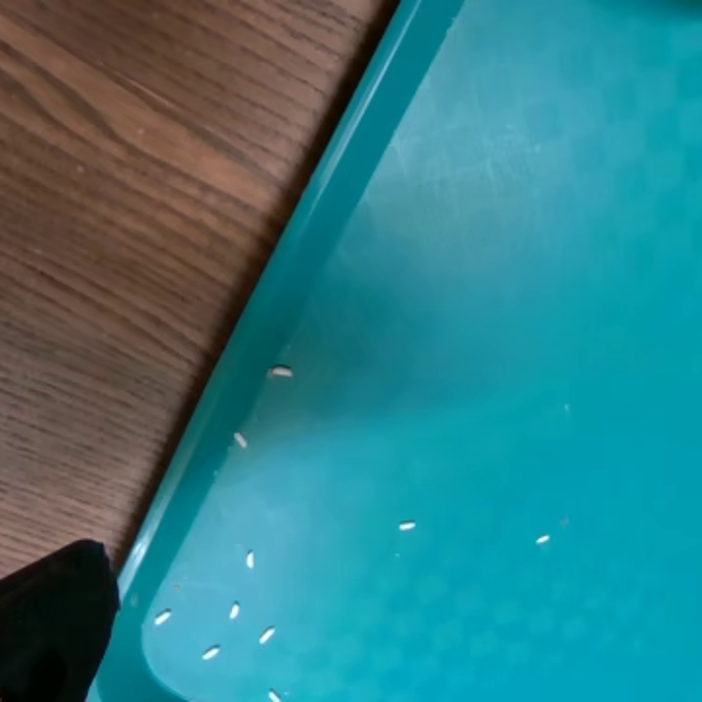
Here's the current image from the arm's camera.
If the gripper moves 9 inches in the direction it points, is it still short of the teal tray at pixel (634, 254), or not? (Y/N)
N
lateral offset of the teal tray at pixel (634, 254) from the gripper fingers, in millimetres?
73 millimetres right, more or less.
